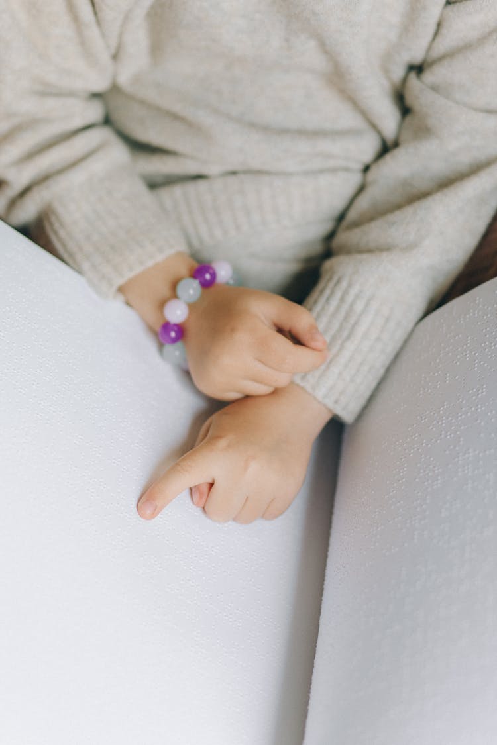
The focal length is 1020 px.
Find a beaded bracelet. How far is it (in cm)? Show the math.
Position in the image: (181, 309)
Edge pixels: (162, 355), (214, 261)
Apparent size = √((214 − 162)² + (355 − 261)²) = 107 px
Actual size ≈ 5.2 cm
Depth = focal length × actual size ÷ apparent size = 1020 × 5.2 ÷ 107 = 49.6 cm
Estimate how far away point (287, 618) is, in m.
0.432
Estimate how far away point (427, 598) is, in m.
0.384
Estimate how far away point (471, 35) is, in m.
0.474
